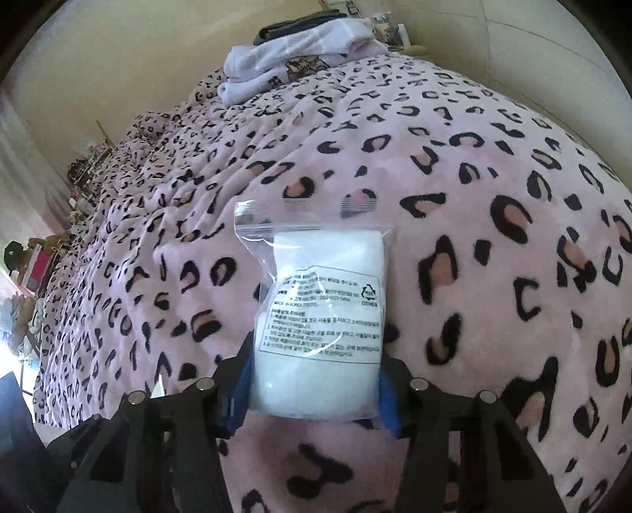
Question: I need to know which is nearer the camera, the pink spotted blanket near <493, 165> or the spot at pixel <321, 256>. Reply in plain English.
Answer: That would be the spot at pixel <321, 256>.

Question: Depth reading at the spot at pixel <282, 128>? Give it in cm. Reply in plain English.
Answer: It's about 31.5 cm away.

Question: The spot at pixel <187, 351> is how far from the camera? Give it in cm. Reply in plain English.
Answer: Roughly 17.0 cm from the viewpoint.

